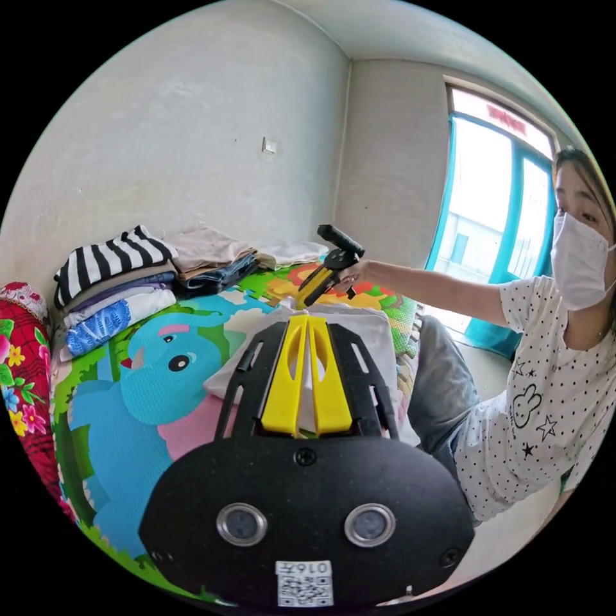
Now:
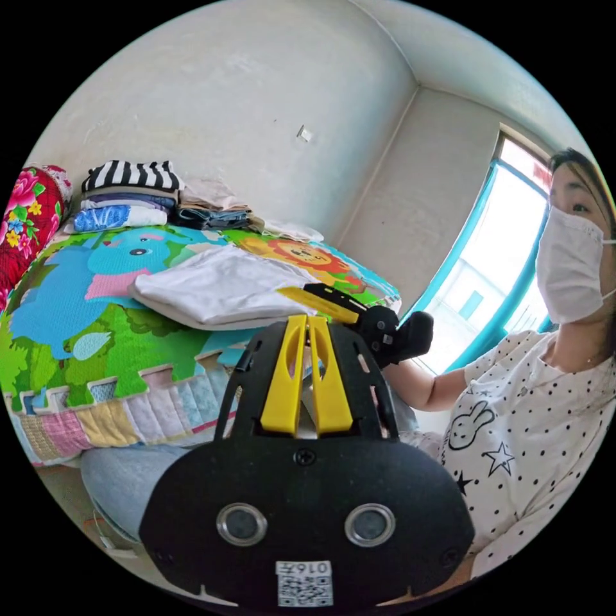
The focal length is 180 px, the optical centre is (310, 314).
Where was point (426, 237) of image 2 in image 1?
[412, 208]
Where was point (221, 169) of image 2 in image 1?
[199, 213]
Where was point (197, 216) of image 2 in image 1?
[207, 281]
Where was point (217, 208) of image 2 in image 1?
[224, 263]
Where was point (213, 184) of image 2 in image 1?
[199, 233]
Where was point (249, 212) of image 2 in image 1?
[255, 252]
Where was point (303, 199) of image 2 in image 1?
[288, 213]
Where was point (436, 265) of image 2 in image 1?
[430, 233]
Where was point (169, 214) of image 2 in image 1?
[172, 289]
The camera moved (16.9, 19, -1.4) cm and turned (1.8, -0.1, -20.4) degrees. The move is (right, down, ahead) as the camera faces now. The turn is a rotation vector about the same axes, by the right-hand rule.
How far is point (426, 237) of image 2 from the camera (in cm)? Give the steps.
In image 1: (412, 208)
Lens distortion: too large to triangulate
Depth ≈ 156.1 cm
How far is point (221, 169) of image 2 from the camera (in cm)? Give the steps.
In image 1: (199, 213)
Lens distortion: too large to triangulate
Depth ≈ 81.9 cm
